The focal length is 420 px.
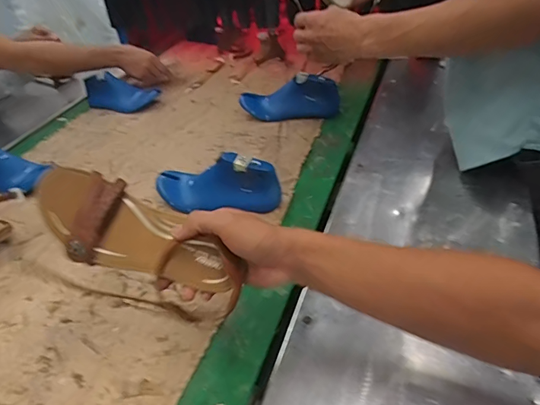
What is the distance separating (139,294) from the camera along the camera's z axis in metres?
0.587

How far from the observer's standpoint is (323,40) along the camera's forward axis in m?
0.662

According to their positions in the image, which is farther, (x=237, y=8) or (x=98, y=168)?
(x=237, y=8)

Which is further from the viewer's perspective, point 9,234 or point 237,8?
point 237,8

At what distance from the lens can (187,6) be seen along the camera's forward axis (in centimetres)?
135.5

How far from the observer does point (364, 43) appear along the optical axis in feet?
2.089

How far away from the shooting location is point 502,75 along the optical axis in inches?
24.21

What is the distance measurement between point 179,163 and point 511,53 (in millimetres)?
614

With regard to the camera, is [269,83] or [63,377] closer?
[63,377]

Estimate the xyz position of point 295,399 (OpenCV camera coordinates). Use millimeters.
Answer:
(27, 213, 451)

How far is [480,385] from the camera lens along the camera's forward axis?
17.61 inches

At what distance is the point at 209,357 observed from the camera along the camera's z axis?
500 millimetres

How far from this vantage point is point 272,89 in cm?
111.8

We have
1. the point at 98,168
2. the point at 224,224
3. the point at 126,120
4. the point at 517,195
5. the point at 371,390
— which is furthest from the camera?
the point at 126,120

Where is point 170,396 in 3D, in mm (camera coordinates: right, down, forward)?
(-111, 216, 465)

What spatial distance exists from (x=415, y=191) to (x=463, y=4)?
0.289 meters

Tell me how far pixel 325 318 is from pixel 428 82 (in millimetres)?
682

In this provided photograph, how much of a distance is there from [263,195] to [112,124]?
56.6 cm

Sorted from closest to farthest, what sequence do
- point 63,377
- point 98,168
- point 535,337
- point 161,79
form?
point 535,337, point 63,377, point 98,168, point 161,79

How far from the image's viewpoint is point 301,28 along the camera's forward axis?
703mm

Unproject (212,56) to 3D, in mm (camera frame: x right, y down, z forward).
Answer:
(-187, -476, 1361)

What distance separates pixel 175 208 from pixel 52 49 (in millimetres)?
650

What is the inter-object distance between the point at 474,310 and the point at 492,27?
15.79 inches
